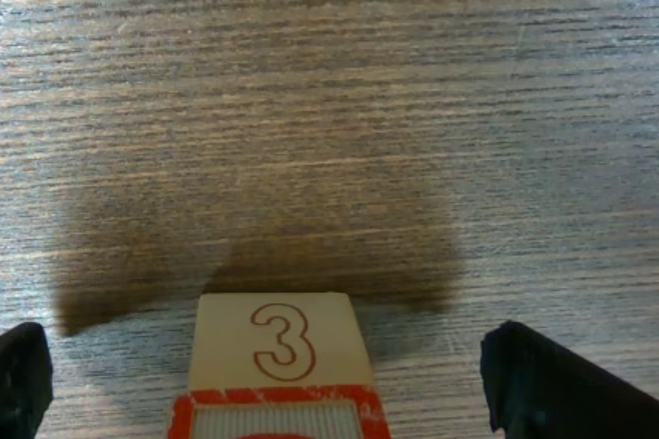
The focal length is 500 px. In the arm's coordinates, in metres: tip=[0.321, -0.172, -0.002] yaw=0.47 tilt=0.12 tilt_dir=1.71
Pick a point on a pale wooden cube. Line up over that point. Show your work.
Pale wooden cube: at (277, 355)
Going straight down, the gripper lands at: (268, 318)
Error right in the image ≈ 0.000 m
Error up in the image ≈ 0.008 m (as if seen from straight overhead; perspective puts the point's pixel below the landing spot)
Image right, in the arm's axes = (cos(yaw), sin(yaw)) = (cos(0.47), sin(0.47)) = (0.892, 0.453)
Image up, in the arm's axes = (-sin(yaw), cos(yaw)) = (-0.453, 0.892)
Move = error right × image right + error up × image up = 0.000 × (0.892, 0.453) + 0.008 × (-0.453, 0.892) = (-0.004, 0.007) m
New position = tip + move = (0.321, -0.172) + (-0.004, 0.007) = (0.317, -0.165) m
Distance to move = √((-0.004)² + 0.007²) = 0.008 m
Already lined up (within 0.02 m)? 0.008 < 0.02, so yes
